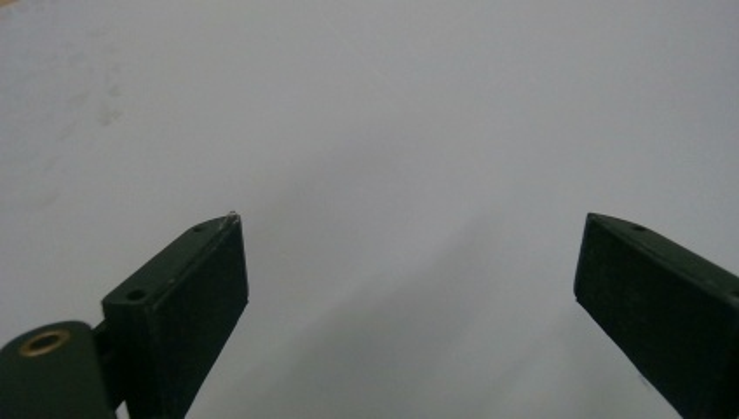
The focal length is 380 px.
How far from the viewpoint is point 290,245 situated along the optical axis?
0.514 feet

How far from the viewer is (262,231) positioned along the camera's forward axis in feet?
0.529

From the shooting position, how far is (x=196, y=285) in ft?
0.237

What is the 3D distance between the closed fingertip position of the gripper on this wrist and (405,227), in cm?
4.3

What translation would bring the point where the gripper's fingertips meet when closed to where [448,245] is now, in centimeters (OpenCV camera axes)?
(2.2, 0.7, 3.7)

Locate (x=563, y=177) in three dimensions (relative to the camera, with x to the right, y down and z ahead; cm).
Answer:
(8.4, -1.4, 16.2)

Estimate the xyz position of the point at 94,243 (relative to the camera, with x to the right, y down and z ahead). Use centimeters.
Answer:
(-12.1, 1.5, 16.5)

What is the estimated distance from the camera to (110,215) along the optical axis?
17.2 centimetres

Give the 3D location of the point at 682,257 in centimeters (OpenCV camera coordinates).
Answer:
(6.0, 0.9, 7.2)

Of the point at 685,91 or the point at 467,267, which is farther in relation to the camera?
the point at 685,91

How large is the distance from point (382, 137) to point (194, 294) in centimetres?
13.0

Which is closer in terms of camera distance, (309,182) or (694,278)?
(694,278)

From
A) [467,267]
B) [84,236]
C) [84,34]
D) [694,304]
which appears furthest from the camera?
[84,34]

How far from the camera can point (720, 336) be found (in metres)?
0.061

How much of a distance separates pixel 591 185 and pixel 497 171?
3.9 cm

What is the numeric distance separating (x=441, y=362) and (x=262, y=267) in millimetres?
77

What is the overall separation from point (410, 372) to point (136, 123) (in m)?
0.190

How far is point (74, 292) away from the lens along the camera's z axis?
15.3cm

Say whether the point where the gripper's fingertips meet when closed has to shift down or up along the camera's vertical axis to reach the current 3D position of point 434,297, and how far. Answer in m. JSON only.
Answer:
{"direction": "down", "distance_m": 0.025}

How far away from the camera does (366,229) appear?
0.157m

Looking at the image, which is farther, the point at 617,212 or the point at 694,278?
the point at 617,212

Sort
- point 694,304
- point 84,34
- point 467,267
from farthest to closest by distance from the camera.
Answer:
point 84,34, point 467,267, point 694,304

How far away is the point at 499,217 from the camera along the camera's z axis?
0.508 ft

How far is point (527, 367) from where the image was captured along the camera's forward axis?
4.88 inches

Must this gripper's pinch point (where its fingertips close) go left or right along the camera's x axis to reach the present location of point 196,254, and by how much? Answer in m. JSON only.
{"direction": "left", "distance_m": 0.044}

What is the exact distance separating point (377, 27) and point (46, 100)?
202 mm
